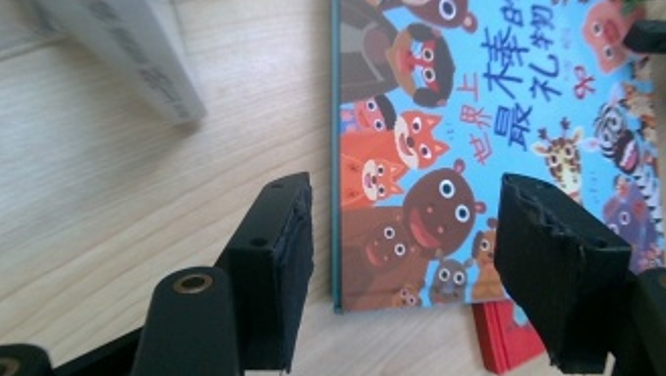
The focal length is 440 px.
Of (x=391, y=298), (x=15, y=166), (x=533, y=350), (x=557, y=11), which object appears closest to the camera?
(x=15, y=166)

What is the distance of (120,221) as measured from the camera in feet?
0.594

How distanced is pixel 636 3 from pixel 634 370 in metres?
0.352

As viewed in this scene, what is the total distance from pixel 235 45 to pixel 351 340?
152 mm

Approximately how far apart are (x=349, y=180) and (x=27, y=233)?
0.127 metres

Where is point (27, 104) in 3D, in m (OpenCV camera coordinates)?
(-0.115, -0.032, 0.173)

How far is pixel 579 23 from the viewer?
28.6 centimetres

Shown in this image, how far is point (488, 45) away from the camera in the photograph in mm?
248

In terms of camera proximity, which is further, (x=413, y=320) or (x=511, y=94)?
(x=511, y=94)

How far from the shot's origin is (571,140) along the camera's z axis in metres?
0.269

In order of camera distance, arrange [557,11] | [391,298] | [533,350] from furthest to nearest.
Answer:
[557,11]
[533,350]
[391,298]

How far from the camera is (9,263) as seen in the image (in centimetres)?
16.5

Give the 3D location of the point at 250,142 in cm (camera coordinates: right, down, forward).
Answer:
(-3.8, -2.1, 20.6)

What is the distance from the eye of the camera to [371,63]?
0.214 metres

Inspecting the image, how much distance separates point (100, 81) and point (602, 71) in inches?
11.83

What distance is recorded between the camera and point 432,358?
233 millimetres

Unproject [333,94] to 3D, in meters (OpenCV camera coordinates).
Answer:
(0.000, -0.045, 0.210)

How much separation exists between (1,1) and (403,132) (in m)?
0.171

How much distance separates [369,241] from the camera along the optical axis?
20.2cm

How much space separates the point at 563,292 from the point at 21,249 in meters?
0.181

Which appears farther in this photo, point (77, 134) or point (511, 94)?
point (511, 94)

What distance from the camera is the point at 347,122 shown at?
0.670 ft

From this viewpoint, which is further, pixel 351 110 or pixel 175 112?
pixel 351 110
